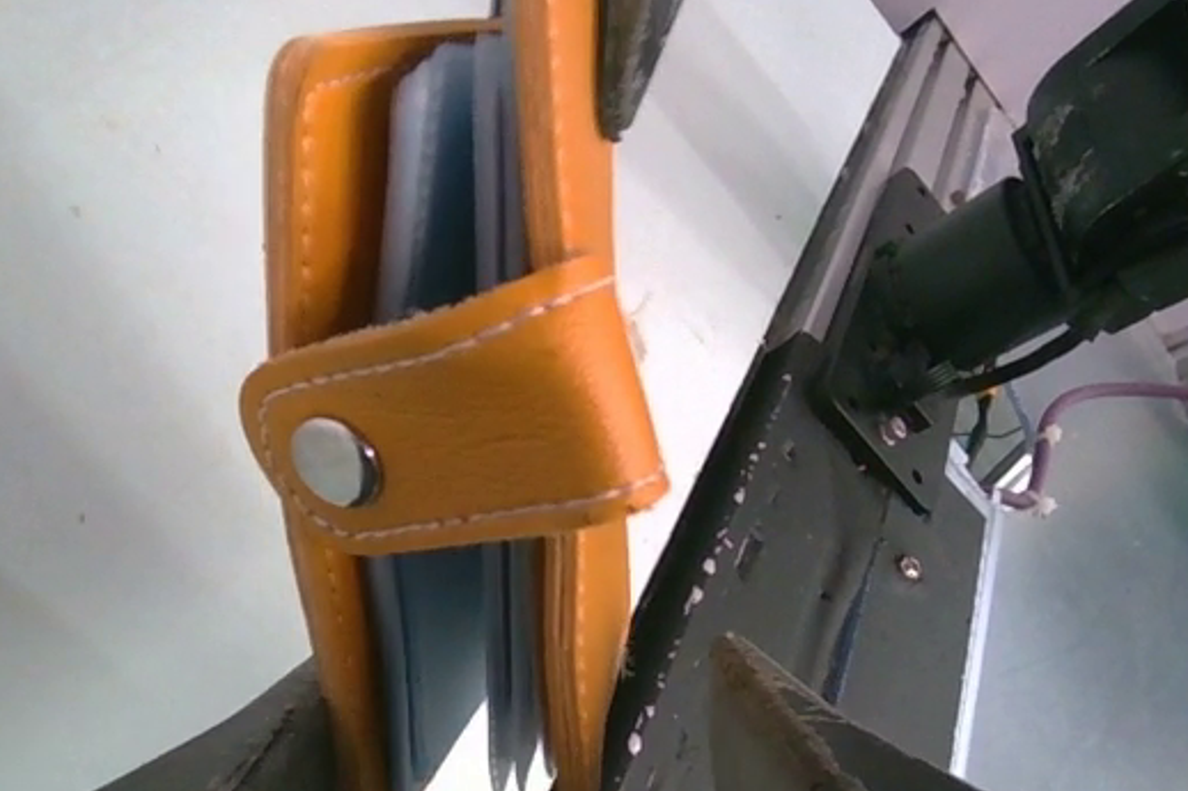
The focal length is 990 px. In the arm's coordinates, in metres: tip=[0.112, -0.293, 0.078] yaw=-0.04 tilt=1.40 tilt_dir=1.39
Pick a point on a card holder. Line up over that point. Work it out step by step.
Card holder: pixel (480, 397)
Where the gripper would land: (323, 755)
Offset right in the image ≈ -0.049 m (measured in the arm's xy plane; from this camera angle, the point appears right of the landing spot)
Offset up in the image ≈ -0.005 m (measured in the arm's xy plane; from this camera angle, the point appears above the landing spot)
Image right, in the arm's axes = (cos(yaw), sin(yaw)) = (cos(-0.04), sin(-0.04)) = (0.999, -0.040)
Image up, in the arm's axes = (-sin(yaw), cos(yaw)) = (0.040, 0.999)
Move = offset right · image right + offset up · image up = -0.049 · (0.999, -0.040) + (-0.005) · (0.040, 0.999) = (-0.049, -0.003) m
Target = tip + move = (0.112, -0.293) + (-0.049, -0.003) = (0.063, -0.296) m
Distance to move = √((-0.049)² + (-0.003)²) = 0.049 m
Already lined up (within 0.02 m)? 0.049 ≥ 0.02, so no
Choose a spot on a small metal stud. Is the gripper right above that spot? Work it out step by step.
Small metal stud: pixel (338, 466)
Where the gripper would land: (323, 755)
Offset right in the image ≈ -0.054 m
Offset up in the image ≈ -0.006 m (measured in the arm's xy plane; from this camera angle, the point appears above the landing spot)
Image right, in the arm's axes = (cos(yaw), sin(yaw)) = (cos(-0.04), sin(-0.04)) = (0.999, -0.040)
Image up, in the arm's axes = (-sin(yaw), cos(yaw)) = (0.040, 0.999)
Move = offset right · image right + offset up · image up = -0.054 · (0.999, -0.040) + (-0.006) · (0.040, 0.999) = (-0.054, -0.004) m
Target = tip + move = (0.112, -0.293) + (-0.054, -0.004) = (0.058, -0.297) m
Distance to move = √((-0.054)² + (-0.004)²) = 0.054 m
Lined up (within 0.02 m)? 0.054 ≥ 0.02, so no
